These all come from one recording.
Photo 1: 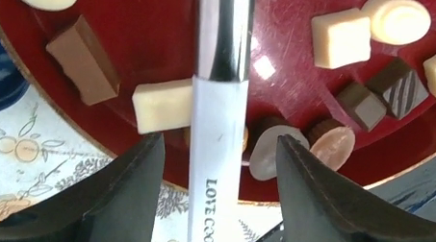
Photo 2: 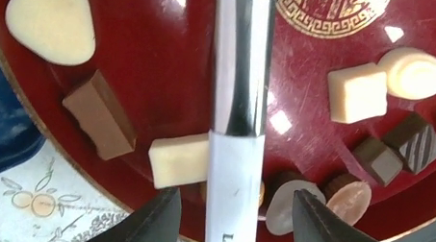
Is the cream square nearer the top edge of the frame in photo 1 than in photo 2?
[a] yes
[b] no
[a] yes
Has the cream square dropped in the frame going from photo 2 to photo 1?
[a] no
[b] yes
[a] no
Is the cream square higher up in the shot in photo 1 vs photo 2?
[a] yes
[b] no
[a] yes
